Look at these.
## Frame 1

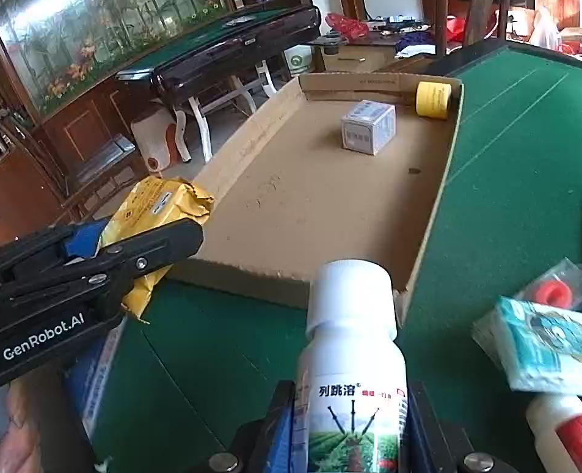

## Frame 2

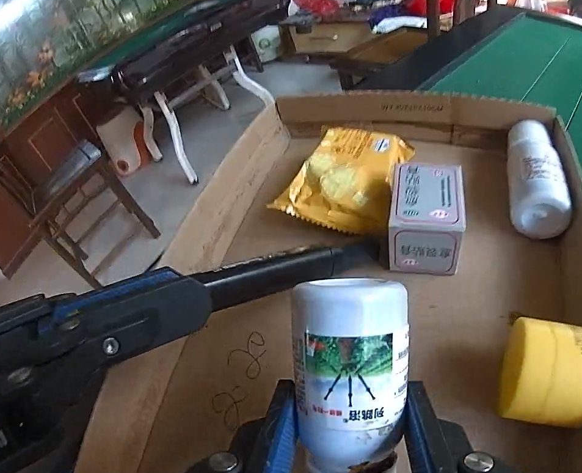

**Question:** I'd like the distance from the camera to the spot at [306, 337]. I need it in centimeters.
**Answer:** roughly 10.0 cm

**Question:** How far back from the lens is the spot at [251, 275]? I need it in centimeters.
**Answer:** roughly 14.2 cm

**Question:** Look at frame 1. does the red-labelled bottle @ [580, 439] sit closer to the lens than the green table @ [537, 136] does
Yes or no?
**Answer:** yes

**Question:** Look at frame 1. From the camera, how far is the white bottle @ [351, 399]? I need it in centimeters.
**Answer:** roughly 8.9 cm

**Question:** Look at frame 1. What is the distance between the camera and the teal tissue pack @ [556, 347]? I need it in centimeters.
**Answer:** roughly 13.1 cm

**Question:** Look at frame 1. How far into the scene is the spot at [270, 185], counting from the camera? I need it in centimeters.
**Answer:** roughly 35.1 cm

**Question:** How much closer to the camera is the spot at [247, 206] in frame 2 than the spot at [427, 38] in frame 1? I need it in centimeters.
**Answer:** 179.1 cm

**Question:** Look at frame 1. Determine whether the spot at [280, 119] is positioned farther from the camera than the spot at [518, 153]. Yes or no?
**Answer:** yes

